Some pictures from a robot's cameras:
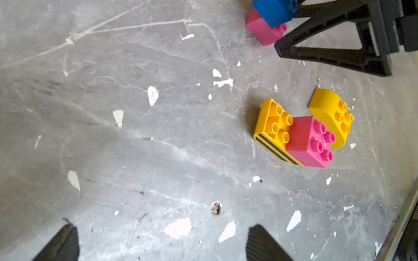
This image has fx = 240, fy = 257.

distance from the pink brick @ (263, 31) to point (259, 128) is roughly 8.8 cm
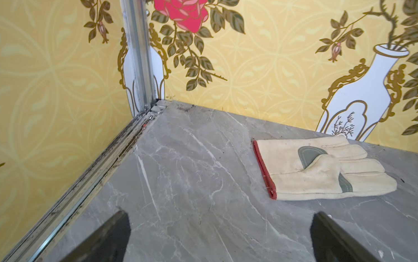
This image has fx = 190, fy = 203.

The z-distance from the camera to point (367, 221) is 29.8 cm.
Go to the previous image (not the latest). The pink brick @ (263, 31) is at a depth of 23.8 cm.
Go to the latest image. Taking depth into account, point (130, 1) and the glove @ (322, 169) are 49.6 cm apart.
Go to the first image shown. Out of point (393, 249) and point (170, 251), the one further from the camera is point (393, 249).
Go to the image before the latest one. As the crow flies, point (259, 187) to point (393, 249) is 29.0 cm.
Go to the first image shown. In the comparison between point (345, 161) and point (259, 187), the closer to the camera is point (259, 187).
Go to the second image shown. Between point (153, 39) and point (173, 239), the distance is 39.8 cm.
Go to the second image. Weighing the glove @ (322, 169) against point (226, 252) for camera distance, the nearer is point (226, 252).
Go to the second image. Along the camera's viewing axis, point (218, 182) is 33.5 cm out.
